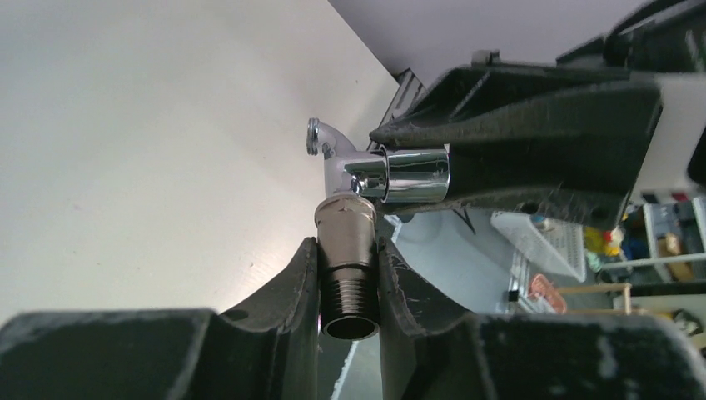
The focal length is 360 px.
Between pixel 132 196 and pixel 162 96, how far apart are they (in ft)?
0.443

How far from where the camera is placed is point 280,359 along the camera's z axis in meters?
0.060

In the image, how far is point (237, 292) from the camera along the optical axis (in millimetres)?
442

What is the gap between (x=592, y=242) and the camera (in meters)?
3.415

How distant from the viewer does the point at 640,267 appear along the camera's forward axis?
11.365ft

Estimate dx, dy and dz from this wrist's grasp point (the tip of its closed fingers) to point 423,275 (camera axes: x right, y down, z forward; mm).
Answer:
(130, 121, 521)

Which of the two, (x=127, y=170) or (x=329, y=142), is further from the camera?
(x=127, y=170)

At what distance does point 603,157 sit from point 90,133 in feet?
1.508

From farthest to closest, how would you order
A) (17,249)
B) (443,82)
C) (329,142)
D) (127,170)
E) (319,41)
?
1. (319,41)
2. (127,170)
3. (17,249)
4. (443,82)
5. (329,142)

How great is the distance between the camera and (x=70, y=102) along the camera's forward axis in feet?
1.240

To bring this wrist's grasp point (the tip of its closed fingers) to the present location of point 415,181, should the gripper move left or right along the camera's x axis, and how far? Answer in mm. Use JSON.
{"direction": "right", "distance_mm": 29}

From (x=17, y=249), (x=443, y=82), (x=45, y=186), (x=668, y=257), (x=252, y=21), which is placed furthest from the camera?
(x=668, y=257)

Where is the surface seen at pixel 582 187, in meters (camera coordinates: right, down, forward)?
(0.111, -0.007, 0.174)

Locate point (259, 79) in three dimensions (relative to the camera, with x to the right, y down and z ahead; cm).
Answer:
(-14.6, -18.6, 54.5)

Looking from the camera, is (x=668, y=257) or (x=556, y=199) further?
(x=668, y=257)

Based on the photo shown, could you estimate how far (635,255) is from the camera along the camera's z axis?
3539mm

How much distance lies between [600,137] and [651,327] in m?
0.157

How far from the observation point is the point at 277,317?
71mm

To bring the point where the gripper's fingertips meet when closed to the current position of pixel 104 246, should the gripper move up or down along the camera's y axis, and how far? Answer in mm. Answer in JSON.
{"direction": "down", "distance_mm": 28}

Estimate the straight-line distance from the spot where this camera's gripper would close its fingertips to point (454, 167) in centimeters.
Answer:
6.3

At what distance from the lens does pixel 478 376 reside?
38mm

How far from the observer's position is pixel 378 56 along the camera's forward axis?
82.5 cm

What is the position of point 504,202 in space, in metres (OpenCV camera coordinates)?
(0.077, 0.000, 0.182)

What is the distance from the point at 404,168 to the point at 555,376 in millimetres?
134

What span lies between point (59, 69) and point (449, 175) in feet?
1.435

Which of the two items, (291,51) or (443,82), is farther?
(291,51)

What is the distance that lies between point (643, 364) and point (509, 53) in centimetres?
80.8
